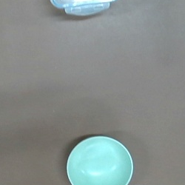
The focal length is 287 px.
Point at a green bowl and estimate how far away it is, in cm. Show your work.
Pixel: (100, 166)
Endpoints: (66, 167), (133, 167)
Size in the image = 133 - 66 = 67 px
Real size ≈ 14.0 cm
Distance = focal length * real size / size in the image = 287 * 14.0 / 67 = 60.0 cm
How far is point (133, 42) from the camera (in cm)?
59.4
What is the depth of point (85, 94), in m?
0.61
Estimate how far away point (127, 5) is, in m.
0.58
